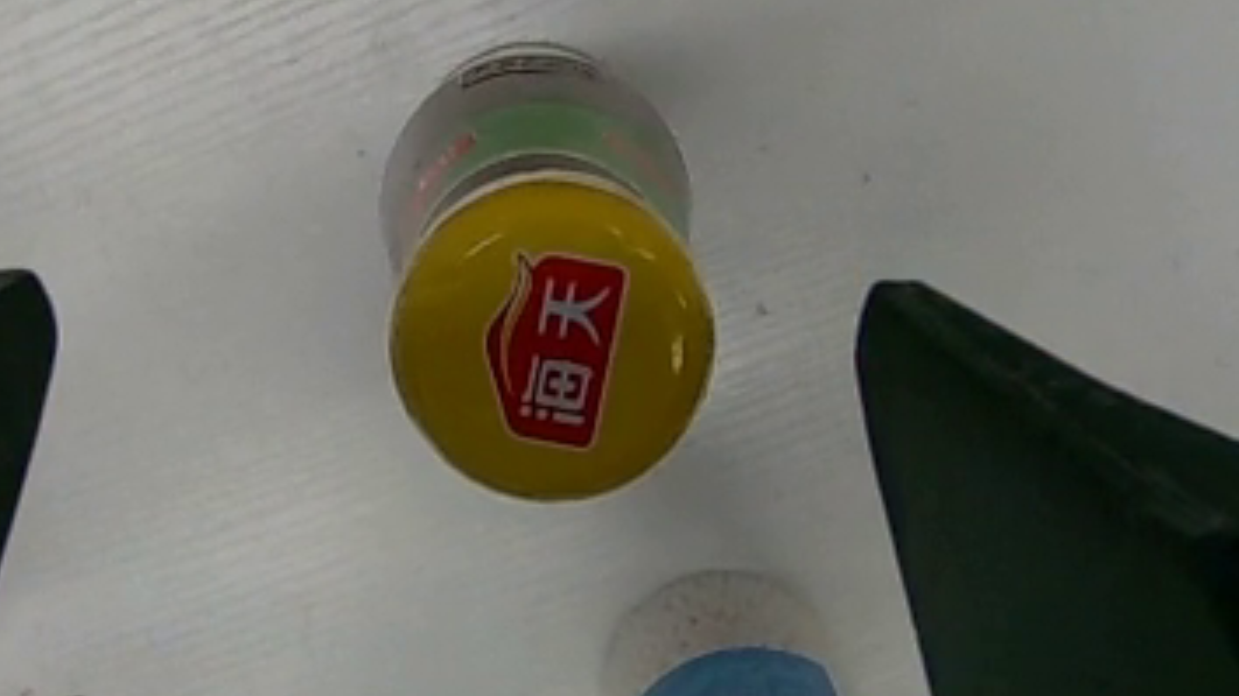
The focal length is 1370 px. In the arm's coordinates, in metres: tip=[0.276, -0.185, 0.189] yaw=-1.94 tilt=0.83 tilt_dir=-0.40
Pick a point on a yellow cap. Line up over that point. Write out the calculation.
Yellow cap: at (551, 330)
Going straight down, the gripper lands at: (453, 302)
Offset right in the picture ≈ 0.010 m
Offset up in the picture ≈ 0.000 m
Picture right, in the arm's axes = (cos(yaw), sin(yaw)) = (cos(-1.94), sin(-1.94)) = (-0.361, -0.933)
Picture up, in the arm's axes = (-sin(yaw), cos(yaw)) = (0.933, -0.361)
Move = offset right * picture right + offset up * picture up = 0.010 * (-0.361, -0.933) + 0.000 * (0.933, -0.361) = (-0.004, -0.009) m
Goal = tip + move = (0.276, -0.185) + (-0.004, -0.009) = (0.272, -0.194) m
Length of the move = sqrt((-0.004)^2 + (-0.009)^2) = 0.010 m
Lined up already (within 0.02 m)? 0.010 < 0.02, so yes
